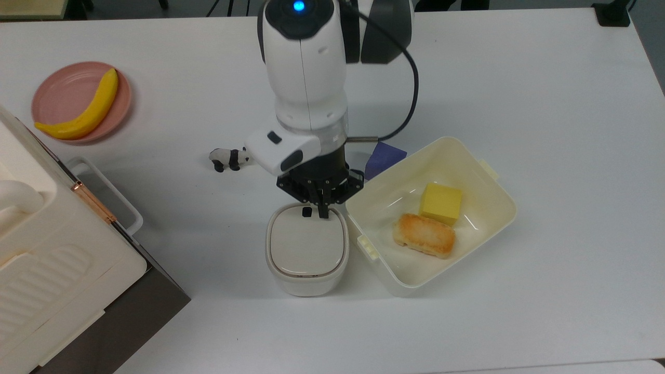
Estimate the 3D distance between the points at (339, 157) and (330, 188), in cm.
7.2
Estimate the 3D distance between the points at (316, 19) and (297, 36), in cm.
2.4
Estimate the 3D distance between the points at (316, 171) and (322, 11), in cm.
21.2
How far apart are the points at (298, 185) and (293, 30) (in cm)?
28.8
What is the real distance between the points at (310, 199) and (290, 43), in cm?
30.1
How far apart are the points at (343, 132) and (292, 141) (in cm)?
6.5
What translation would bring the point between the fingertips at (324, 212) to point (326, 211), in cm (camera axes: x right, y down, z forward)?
0.3, -0.3, -2.3
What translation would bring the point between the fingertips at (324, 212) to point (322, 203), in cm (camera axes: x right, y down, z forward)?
-0.3, -1.6, -2.4
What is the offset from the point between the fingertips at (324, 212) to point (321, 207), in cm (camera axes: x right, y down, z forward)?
-0.4, -1.0, -3.0
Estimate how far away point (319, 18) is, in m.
0.446
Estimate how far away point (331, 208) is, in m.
0.717
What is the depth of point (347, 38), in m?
0.531
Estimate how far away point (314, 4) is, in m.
0.454
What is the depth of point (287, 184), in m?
0.671
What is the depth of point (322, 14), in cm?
44.8
